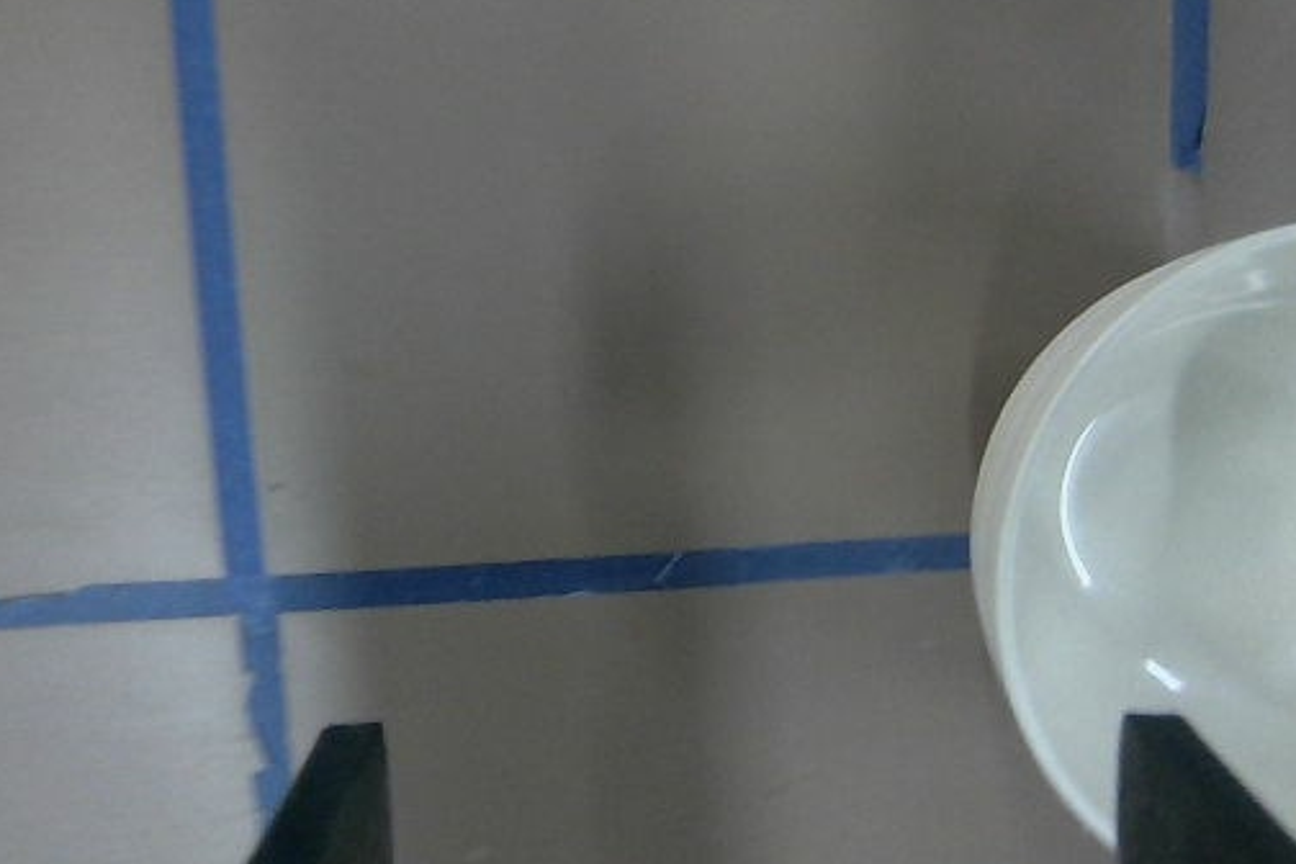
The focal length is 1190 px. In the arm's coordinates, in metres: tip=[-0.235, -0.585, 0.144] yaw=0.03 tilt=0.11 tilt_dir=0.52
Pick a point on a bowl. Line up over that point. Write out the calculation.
Bowl: at (1220, 515)
Spot straight below the gripper: (652, 507)
Error right in the picture ≈ 0.152 m
Error up in the picture ≈ -0.009 m
Picture right, in the arm's axes = (cos(yaw), sin(yaw)) = (cos(0.03), sin(0.03)) = (1.000, 0.030)
Picture up, in the arm's axes = (-sin(yaw), cos(yaw)) = (-0.030, 1.000)
Move = error right × picture right + error up × picture up = 0.152 × (1.000, 0.030) + (-0.009) × (-0.030, 1.000) = (0.152, -0.004) m
Target = tip + move = (-0.235, -0.585) + (0.152, -0.004) = (-0.083, -0.589) m
Distance to move = √(0.152² + (-0.004)²) = 0.152 m
Already lined up (within 0.02 m)? 0.152 ≥ 0.02, so no
